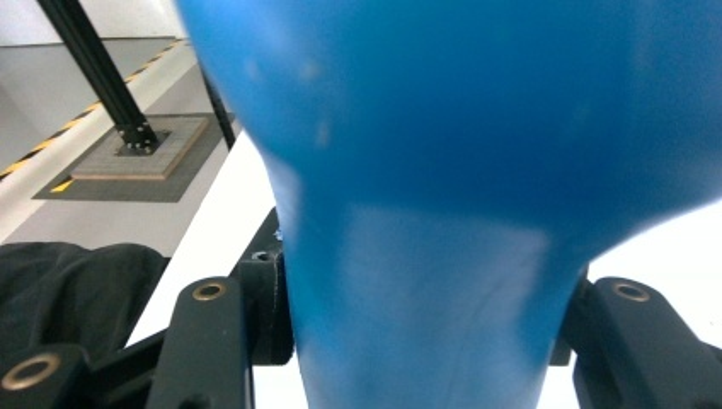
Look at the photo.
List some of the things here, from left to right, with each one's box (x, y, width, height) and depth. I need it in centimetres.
- gray floor mat: [34, 114, 187, 89]; 143.5 cm
- black metal post: [37, 0, 121, 153]; 136.4 cm

